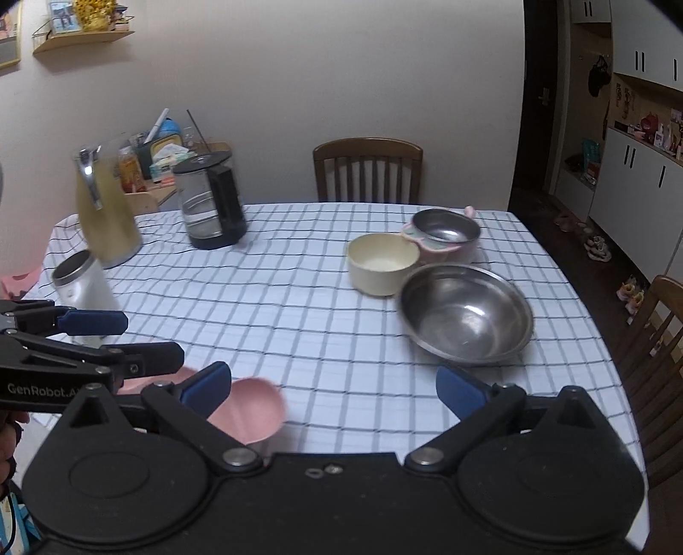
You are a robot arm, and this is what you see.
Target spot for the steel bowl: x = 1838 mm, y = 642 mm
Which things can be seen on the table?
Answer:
Bowls, a glass kettle, a jug, a tumbler
What's the distance from my viewpoint to the gold jug at (107,214)?
Answer:
roughly 556 millimeters
How much greater is the camera distance to the white cup at (83,290) than to the blurred pink dish at (256,410)?
Answer:
roughly 69 millimeters
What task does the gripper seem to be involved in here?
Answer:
Handling or sorting bowls on a table
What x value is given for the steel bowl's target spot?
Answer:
1838 mm
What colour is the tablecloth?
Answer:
The tablecloth is white with a dark grid pattern.
which of the spot at pixel (399,351) and the spot at pixel (504,419) does the camera see from farther away
Answer:
the spot at pixel (399,351)
I need to know if the spot at pixel (184,238) is closer than 1700 millimeters to the camera.
Answer:
yes
